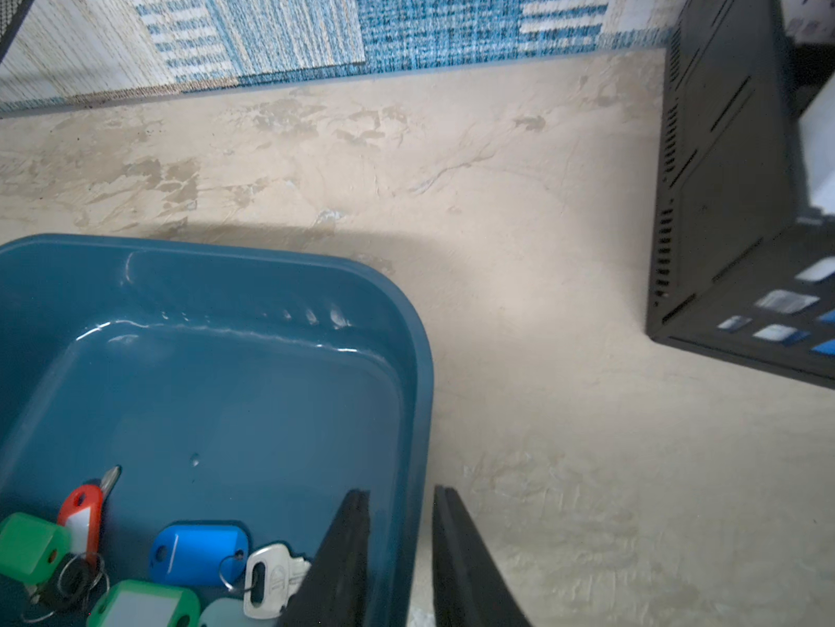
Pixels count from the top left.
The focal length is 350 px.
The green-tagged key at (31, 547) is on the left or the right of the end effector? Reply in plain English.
Measured against the claw, the green-tagged key at (31, 547) lies left.
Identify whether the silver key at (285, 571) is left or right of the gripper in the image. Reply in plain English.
The silver key at (285, 571) lies to the gripper's left.
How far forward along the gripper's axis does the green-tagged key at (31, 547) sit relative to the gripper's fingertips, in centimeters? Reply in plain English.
Counting only the direction the gripper points, the green-tagged key at (31, 547) is ahead of the jaw tips by 3.5 centimetres.
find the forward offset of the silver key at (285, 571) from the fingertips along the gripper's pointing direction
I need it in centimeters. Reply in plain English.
Ignoring sideways offset, the silver key at (285, 571) is ahead of the fingertips along the gripper's axis by 2.8 centimetres.
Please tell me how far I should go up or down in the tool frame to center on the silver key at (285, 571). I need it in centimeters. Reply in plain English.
The up/down offset of the silver key at (285, 571) from the tool axis, in the end effector's frame, is 7.7 centimetres down.
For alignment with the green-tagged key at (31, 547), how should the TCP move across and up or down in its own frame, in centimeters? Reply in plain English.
In the gripper's own frame, pointing the fingers straight at the green-tagged key at (31, 547) calls for a shift of 17.0 centimetres left and 7.5 centimetres down.
